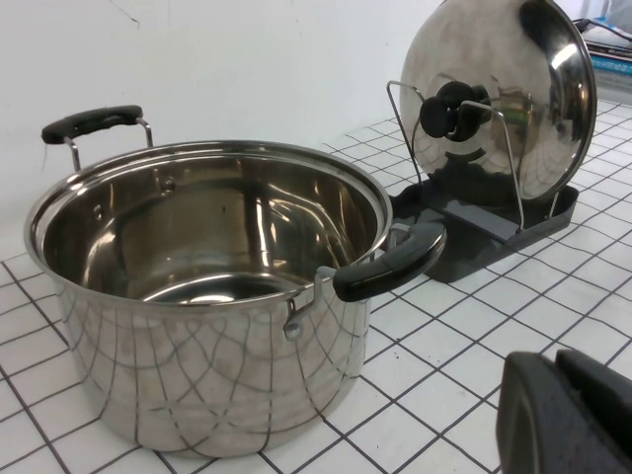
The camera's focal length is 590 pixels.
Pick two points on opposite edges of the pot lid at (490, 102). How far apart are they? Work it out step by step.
True span ≈ 18.8 cm
Endpoints: (400, 102), (595, 102)
Apparent span = 595 - 400 = 195 px
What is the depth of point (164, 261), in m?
0.504
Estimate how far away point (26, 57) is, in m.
0.522
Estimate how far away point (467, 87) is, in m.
0.527
